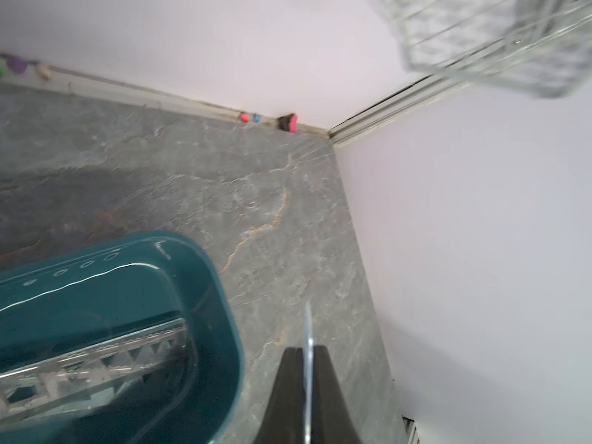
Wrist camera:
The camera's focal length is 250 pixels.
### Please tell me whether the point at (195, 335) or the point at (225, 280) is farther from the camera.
the point at (225, 280)

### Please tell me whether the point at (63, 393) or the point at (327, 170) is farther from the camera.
the point at (327, 170)

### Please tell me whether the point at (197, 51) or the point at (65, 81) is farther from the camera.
the point at (197, 51)

